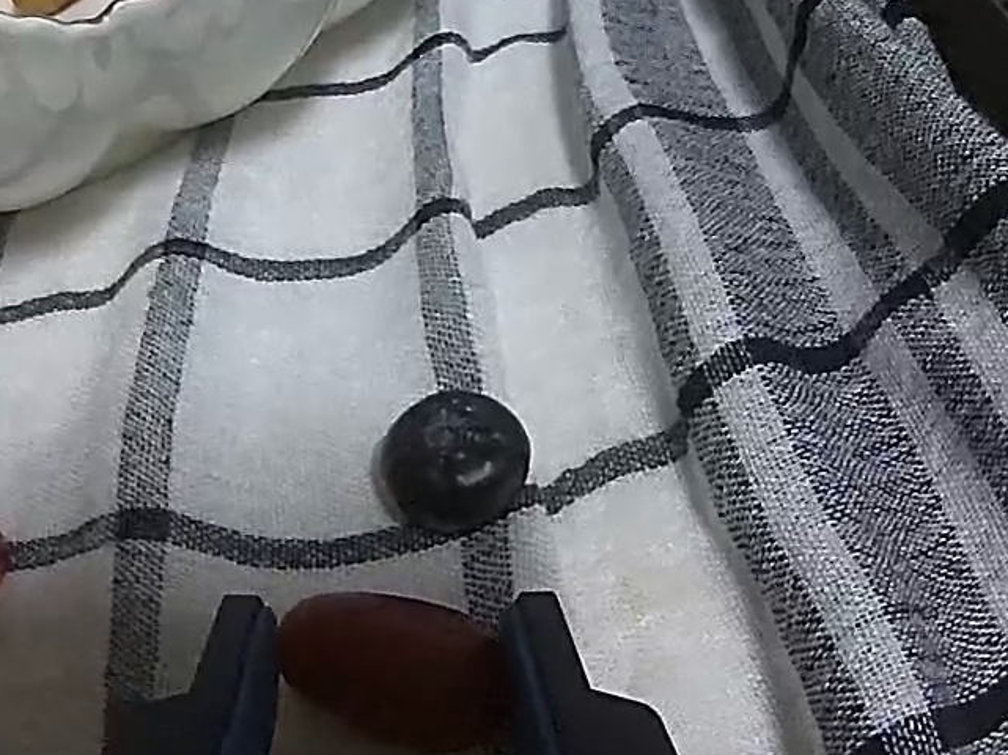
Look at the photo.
### After mirroring the image top-to-bottom, which would appear higher, the blueberry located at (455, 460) or the darker red oval fruit located at (412, 672)?
the darker red oval fruit

### To drag a selection box from the center of the blueberry to the center of the darker red oval fruit located at (412, 672) in top-origin pixel coordinates, would the y displacement be positive or negative?
positive

